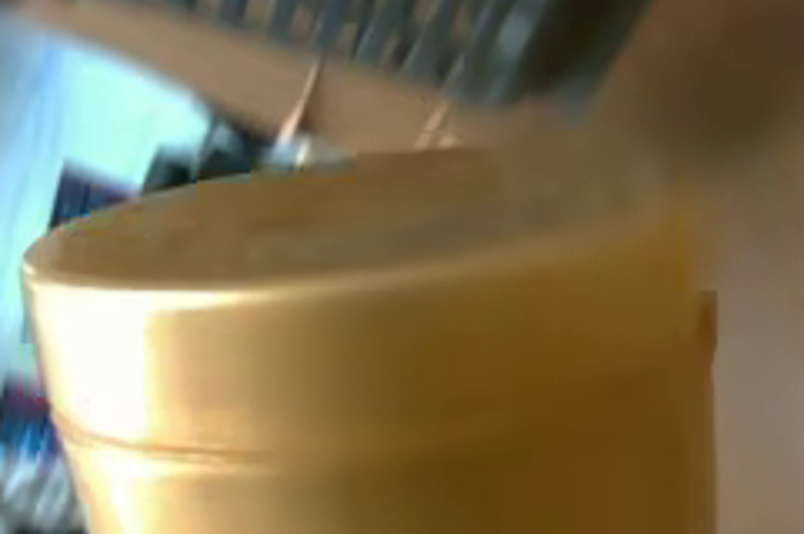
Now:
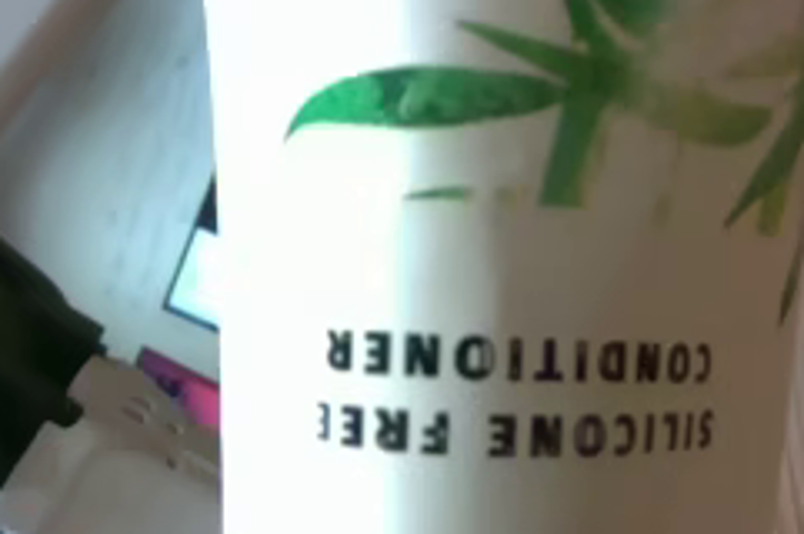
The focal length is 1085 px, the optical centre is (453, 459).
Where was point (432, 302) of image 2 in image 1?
out of view
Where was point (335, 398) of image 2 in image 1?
moved
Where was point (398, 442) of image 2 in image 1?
moved
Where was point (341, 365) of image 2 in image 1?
out of view
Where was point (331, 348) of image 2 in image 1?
out of view
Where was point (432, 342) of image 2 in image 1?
out of view
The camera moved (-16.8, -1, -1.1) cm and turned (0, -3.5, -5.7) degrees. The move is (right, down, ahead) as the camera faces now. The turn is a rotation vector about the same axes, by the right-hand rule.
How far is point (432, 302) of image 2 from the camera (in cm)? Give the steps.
Match in image 1: out of view, so can't triangulate
Estimated depth ≈ 6.4 cm
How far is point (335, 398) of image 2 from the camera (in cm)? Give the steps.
Match in image 1: it moved, so can't triangulate
Estimated depth ≈ 6.6 cm
